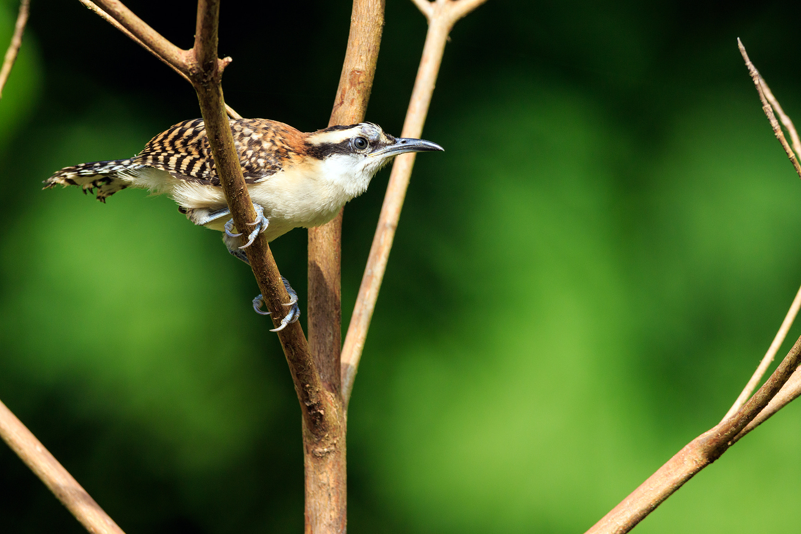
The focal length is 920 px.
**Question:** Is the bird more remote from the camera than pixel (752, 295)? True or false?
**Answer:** false

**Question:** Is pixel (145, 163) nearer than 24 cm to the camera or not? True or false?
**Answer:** false

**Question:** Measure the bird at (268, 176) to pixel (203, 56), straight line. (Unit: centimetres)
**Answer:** ~12.0 cm

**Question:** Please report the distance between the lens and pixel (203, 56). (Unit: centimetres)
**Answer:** ~25.8 cm

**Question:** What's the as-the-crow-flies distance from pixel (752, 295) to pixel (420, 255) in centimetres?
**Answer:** ~19.3 cm

